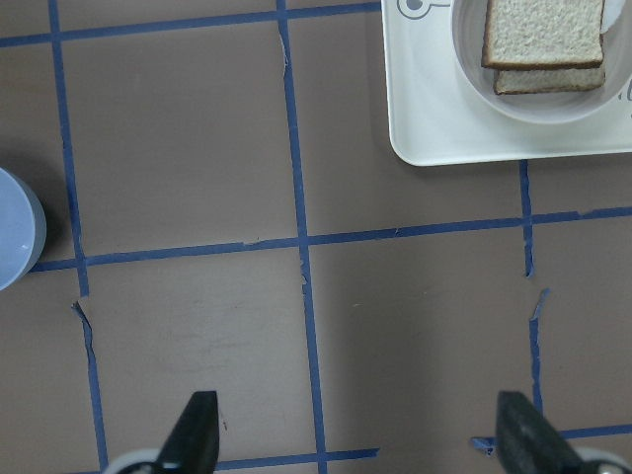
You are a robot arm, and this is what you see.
### Is the gap between the camera and pixel <135, 127> smaller than 40 cm? Return a boolean.
False

### Looking at this photo, what's the depth of pixel <149, 166>?
48.7 cm

### Now find how far pixel <465, 108> is from pixel <149, 166>.
34.0 cm

### Depth of pixel <465, 108> from the viewer?
48.2 cm

### dist pixel <393, 285> to pixel <71, 426>?
38.5 cm

### Check: pixel <71, 426> nearer than 30 cm to camera? Return a boolean.
False

### Please report the distance between the lens and pixel <504, 152>.
48.1 cm

### Find the distance between pixel <293, 389> and the camera.
49.8 cm

